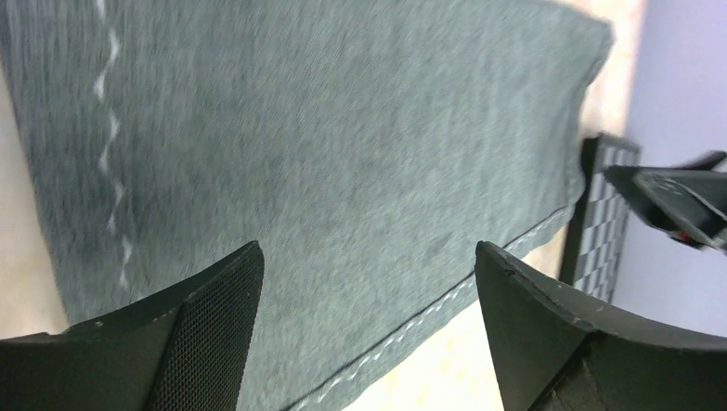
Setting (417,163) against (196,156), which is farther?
(417,163)

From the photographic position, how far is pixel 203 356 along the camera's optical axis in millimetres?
96

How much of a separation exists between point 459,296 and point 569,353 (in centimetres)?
24.8

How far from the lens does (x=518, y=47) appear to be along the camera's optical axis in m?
0.326

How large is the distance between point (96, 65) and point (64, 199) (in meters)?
0.043

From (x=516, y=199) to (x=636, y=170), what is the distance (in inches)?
5.24

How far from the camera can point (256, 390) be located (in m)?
0.195

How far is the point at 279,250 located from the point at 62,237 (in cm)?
8.4

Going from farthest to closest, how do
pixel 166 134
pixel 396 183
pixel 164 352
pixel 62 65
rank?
pixel 396 183
pixel 166 134
pixel 62 65
pixel 164 352

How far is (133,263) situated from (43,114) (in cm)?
5.5

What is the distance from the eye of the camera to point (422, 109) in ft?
0.813

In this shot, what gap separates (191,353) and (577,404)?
80 mm

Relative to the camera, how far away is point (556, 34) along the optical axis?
0.378m

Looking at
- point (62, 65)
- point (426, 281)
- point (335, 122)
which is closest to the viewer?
point (62, 65)

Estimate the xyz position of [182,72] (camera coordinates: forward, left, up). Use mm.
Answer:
(144, 65, 48)

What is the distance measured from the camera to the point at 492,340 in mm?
127

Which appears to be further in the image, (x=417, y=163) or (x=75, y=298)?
(x=417, y=163)

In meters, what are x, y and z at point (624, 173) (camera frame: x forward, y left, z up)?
(0.398, -0.265, 0.032)

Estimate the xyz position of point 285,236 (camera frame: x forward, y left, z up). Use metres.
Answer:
(0.190, 0.037, -0.014)

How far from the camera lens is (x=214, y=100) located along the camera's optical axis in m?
0.154

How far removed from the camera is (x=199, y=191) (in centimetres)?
15.6

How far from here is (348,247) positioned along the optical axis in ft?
0.729
